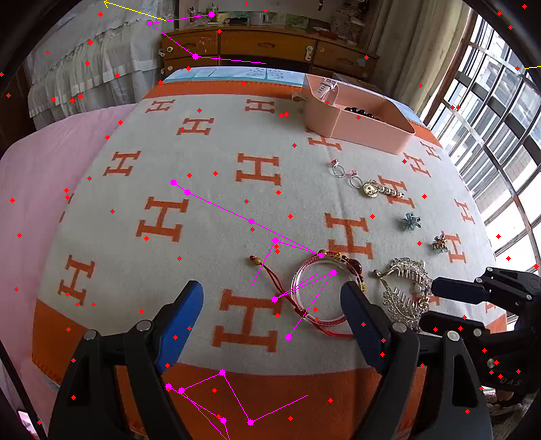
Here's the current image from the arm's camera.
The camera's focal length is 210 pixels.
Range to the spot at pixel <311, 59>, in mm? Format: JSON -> {"estimate_mm": 793}
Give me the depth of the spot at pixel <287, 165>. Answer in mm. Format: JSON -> {"estimate_mm": 220}
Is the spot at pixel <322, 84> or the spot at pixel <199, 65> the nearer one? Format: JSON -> {"estimate": "spot at pixel <322, 84>"}
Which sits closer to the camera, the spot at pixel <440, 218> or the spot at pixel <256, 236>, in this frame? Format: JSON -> {"estimate": "spot at pixel <256, 236>"}
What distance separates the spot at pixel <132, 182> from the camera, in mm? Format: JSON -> {"estimate_mm": 188}
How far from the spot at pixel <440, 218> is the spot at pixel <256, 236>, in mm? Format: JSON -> {"estimate_mm": 251}
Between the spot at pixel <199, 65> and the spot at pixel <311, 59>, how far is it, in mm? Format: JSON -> {"estimate_mm": 613}
